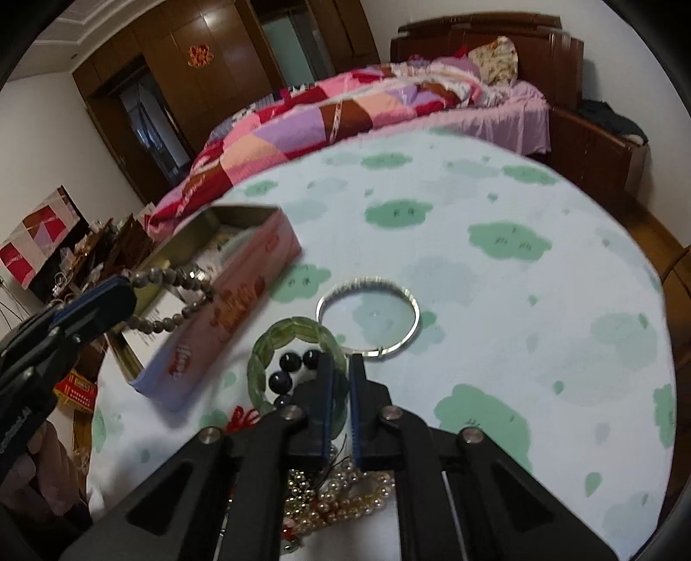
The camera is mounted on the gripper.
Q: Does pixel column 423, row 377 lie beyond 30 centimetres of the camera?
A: No
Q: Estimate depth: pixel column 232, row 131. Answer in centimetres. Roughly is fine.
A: Roughly 99 centimetres.
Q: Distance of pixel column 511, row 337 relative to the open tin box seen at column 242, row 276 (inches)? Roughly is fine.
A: 8 inches or so.
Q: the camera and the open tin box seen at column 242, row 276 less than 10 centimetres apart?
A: No
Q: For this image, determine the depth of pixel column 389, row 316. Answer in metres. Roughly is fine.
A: It's about 0.17 metres away.
